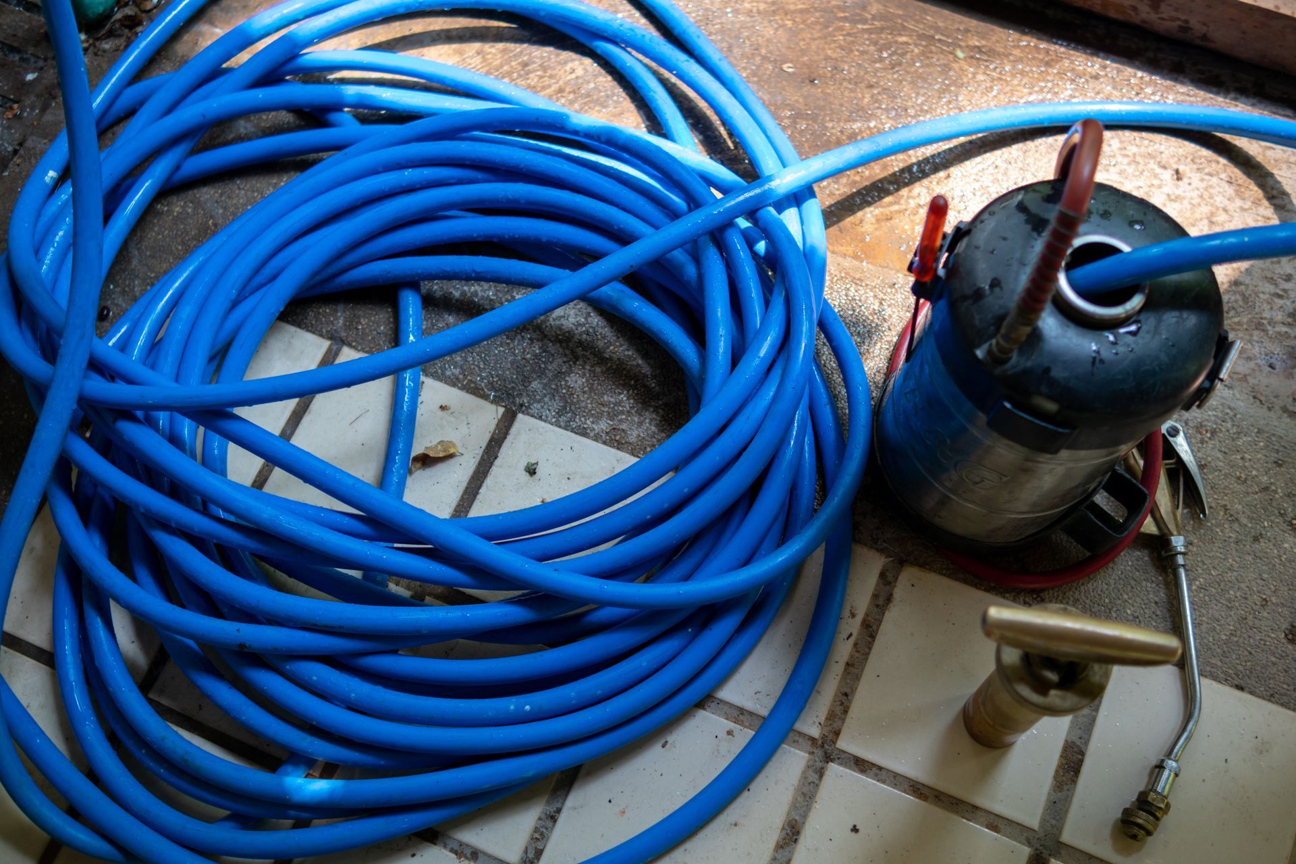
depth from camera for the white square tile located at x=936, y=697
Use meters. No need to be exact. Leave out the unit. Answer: 0.83
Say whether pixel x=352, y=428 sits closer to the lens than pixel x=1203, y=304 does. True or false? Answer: false
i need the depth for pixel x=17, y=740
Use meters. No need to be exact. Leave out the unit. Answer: 0.78
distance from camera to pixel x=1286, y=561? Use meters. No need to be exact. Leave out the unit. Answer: 0.85
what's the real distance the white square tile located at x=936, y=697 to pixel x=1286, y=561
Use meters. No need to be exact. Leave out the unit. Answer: 0.27
